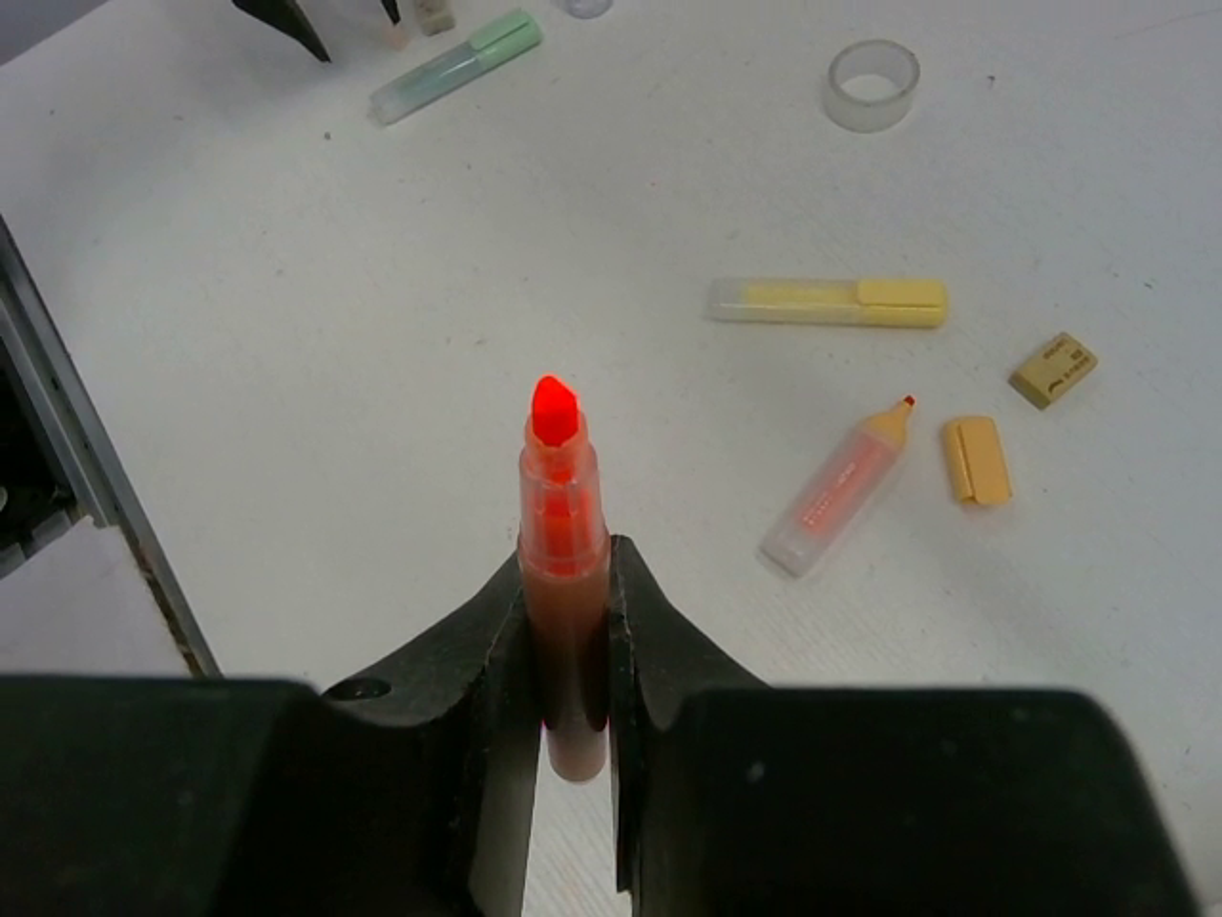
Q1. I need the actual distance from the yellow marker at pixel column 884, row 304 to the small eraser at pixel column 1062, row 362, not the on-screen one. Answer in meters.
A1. A straight line from the yellow marker at pixel column 884, row 304 to the small eraser at pixel column 1062, row 362 would be 0.086 meters long.

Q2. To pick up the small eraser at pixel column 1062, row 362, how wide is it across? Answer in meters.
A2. The breadth of the small eraser at pixel column 1062, row 362 is about 0.023 meters.

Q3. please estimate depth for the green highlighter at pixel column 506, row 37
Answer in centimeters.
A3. The green highlighter at pixel column 506, row 37 lies at roughly 47.4 centimeters from the camera.

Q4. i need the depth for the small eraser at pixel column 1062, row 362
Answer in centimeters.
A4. The distance between the lens and the small eraser at pixel column 1062, row 362 is 35.1 centimeters.

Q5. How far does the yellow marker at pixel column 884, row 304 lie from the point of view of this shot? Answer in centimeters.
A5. The z-distance from the camera to the yellow marker at pixel column 884, row 304 is 37.0 centimeters.

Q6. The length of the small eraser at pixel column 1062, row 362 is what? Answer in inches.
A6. The span of the small eraser at pixel column 1062, row 362 along its longest direction is 1.4 inches.

